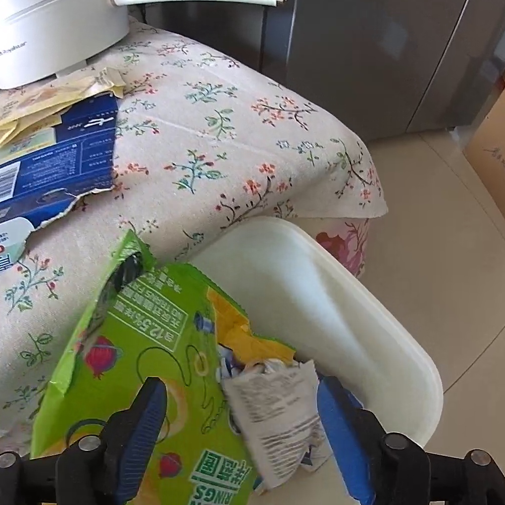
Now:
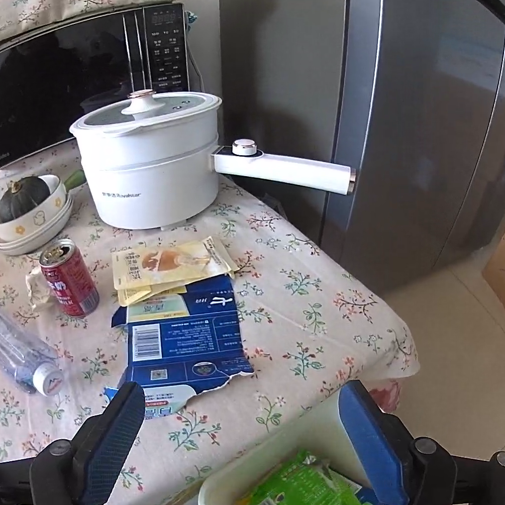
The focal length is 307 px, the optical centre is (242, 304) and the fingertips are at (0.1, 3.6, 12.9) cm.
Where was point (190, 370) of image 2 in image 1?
[34, 201]
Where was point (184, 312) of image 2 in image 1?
[51, 141]
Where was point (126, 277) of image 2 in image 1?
out of view
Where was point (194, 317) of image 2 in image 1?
[60, 144]
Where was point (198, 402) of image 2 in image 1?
[43, 242]
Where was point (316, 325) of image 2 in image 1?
[222, 130]
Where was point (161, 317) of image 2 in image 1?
[24, 153]
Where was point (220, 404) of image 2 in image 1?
[69, 241]
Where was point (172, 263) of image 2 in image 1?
[49, 97]
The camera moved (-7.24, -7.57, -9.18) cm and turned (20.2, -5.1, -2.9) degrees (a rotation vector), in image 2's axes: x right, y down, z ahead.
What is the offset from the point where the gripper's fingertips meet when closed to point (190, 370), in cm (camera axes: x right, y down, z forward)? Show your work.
In image 1: (34, 201)
Lens distortion: too large to triangulate
Estimated depth ≈ 28.2 cm
Right of the camera ≈ -4.9 cm
Down from the camera ≈ 6.2 cm
From the fingertips = (right, down, depth) − fingertips = (-4.9, 6.2, 28.2) − (0.1, 3.6, 12.9) = (-5.0, 2.6, 15.3) cm
Would the fingertips close on that exact spot? no
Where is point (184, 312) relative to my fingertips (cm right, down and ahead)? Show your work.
In image 1: (51, 141)
Lens distortion: too large to triangulate
Estimated depth ≈ 33.7 cm
Right of the camera = (x − centre x) × depth ÷ focal length = (184 − 242) × 33.7 ÷ 307 = -6.4 cm
Down from the camera = (y − centre y) × depth ÷ focal length = (312 − 304) × 33.7 ÷ 307 = 0.9 cm
From the fingertips = (right, down, depth) − fingertips = (-6.4, 0.9, 33.7) − (0.1, 3.6, 12.9) = (-6.5, -2.7, 20.8) cm
Would the fingertips close on that exact spot? no
